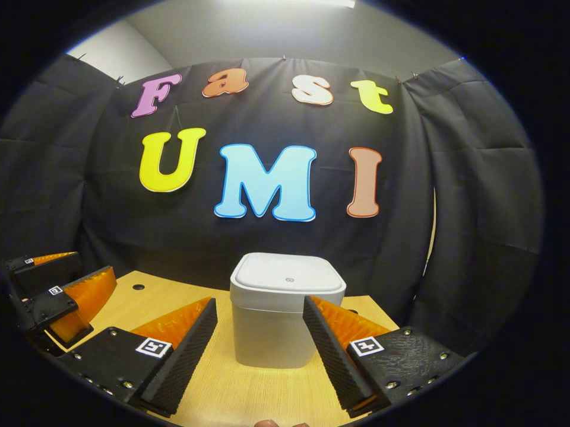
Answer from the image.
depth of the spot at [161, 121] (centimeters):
60.6
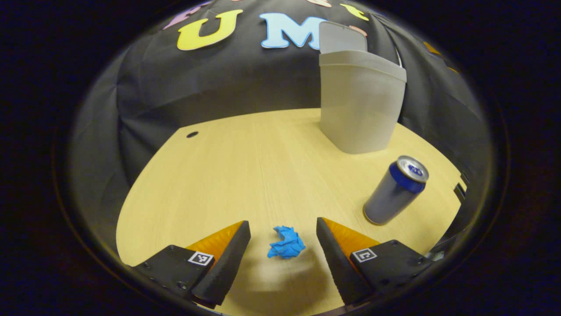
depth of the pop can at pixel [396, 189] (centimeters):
12.5
